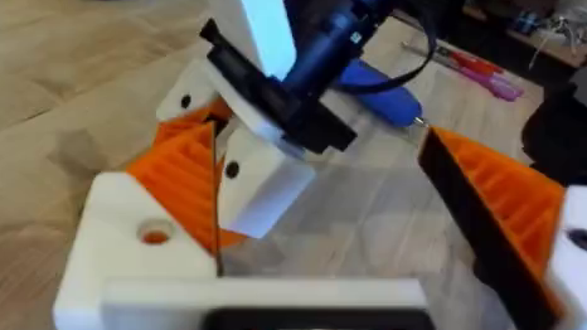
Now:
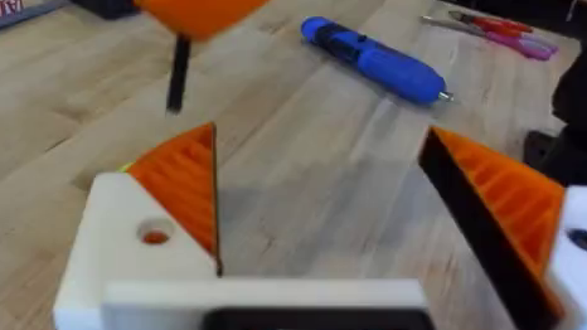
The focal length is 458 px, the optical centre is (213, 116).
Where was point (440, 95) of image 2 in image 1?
[415, 119]
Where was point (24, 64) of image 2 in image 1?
[7, 30]
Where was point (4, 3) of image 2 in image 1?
out of view
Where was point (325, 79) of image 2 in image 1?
hidden
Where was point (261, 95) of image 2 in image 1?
hidden
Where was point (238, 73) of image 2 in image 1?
hidden
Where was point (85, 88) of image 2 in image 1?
[68, 63]
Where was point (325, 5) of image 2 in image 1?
hidden
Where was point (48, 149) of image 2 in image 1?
[25, 119]
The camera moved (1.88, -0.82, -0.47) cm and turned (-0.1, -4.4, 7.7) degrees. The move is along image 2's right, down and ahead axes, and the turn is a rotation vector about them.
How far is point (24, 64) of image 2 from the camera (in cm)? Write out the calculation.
Same point in image 1: (7, 30)
Lens distortion: small
Without the rotation = (7, 30) rotated by (0.1, 4.4, -7.7) degrees = (39, 57)
Parallax in x = 39 - 24 = 15 px
Pixels from centre = 39 - 213 = -174 px
Depth = (focal length * move right - pixels from centre * move ahead) / parallax = (458 * 1.88 - (-174) * (-0.47)) / 15 = (861.04 - 81.78) / 15 = 779.26 / 15 = 52.0 cm
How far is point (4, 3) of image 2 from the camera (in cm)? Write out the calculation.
Same point in image 1: out of view, so can't triangulate
Depth ~ 59.7 cm
